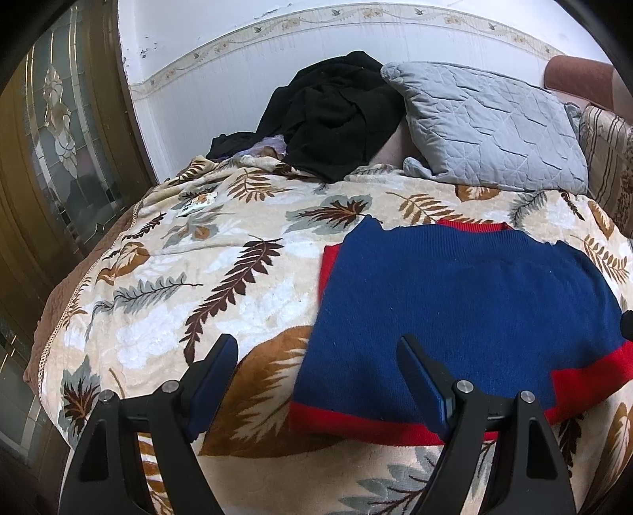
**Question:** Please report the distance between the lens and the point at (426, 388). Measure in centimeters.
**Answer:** 8

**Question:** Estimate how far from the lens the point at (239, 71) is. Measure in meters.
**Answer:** 0.69

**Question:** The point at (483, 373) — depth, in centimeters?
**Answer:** 14

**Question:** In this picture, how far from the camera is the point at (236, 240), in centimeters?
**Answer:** 36

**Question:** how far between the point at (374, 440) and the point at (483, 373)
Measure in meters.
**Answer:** 0.09

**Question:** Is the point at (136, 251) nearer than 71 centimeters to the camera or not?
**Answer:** yes

